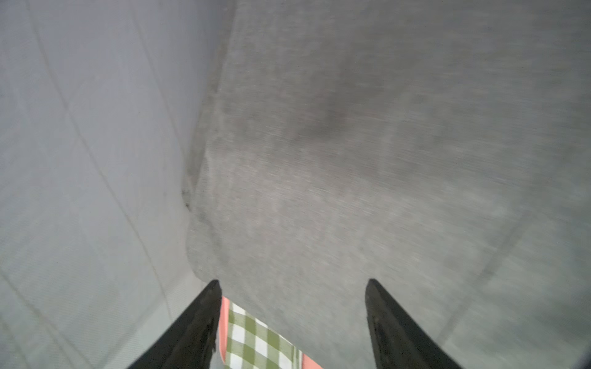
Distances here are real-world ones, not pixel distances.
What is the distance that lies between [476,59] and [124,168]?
33.5cm

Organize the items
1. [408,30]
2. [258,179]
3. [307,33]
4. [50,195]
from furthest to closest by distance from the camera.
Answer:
[50,195] > [258,179] > [307,33] > [408,30]

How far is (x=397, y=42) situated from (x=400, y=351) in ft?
0.45

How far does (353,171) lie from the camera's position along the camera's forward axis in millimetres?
138

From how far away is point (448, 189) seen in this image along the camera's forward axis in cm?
11.4

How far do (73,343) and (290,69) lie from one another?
0.36 m

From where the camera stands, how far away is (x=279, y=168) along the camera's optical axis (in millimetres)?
165

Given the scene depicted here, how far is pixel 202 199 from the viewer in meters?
0.22

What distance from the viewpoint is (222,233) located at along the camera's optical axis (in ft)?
0.69

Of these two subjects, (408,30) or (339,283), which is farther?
(339,283)

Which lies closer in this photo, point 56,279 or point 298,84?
point 298,84

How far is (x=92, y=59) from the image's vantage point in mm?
220

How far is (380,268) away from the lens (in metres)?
0.14

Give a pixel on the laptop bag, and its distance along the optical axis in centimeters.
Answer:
(351, 159), 13.8 centimeters

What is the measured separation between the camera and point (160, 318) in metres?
0.31

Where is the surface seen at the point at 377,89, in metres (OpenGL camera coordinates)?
(0.052, 0.051, -0.125)

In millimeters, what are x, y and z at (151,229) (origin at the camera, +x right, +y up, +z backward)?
(-194, -65, -284)

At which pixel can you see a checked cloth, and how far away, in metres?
(253, 339), 0.355 metres

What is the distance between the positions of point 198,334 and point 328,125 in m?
0.13
